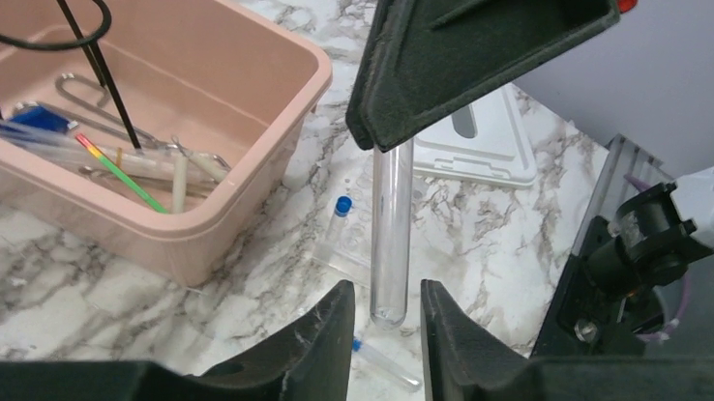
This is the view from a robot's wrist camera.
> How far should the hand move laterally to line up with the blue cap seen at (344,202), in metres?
0.047 metres left.
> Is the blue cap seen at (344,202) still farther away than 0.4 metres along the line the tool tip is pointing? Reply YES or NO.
NO
